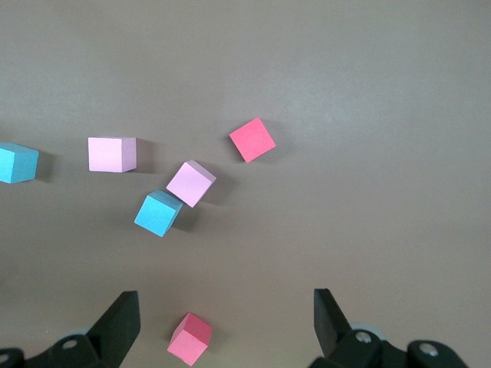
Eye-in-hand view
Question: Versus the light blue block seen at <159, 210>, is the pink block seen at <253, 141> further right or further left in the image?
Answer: Right

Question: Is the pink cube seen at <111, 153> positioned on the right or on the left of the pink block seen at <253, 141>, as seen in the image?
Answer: Left

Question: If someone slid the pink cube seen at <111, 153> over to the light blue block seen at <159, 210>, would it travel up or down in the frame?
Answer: Down

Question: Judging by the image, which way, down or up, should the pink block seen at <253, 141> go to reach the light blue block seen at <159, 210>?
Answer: Down

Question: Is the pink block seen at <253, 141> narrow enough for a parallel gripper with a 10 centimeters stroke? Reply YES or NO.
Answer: YES

